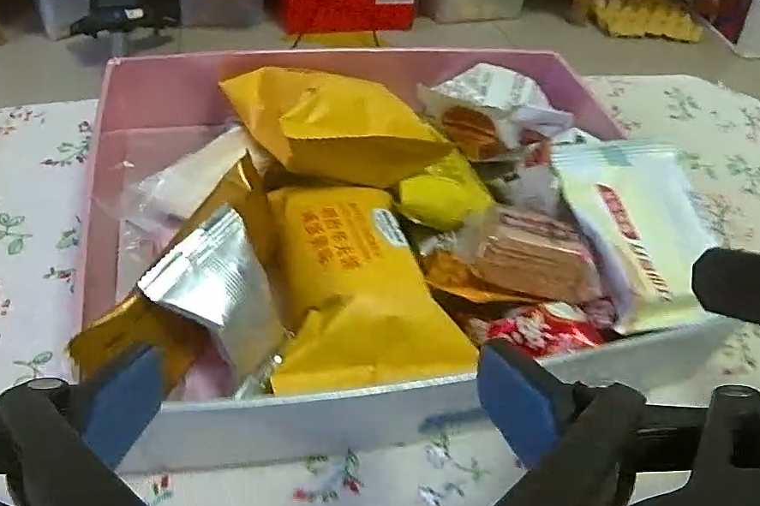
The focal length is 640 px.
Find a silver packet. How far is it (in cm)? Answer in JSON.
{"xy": [213, 280], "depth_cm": 18.6}
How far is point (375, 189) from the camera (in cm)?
25.4
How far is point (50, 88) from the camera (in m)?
0.904
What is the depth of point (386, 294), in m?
0.206
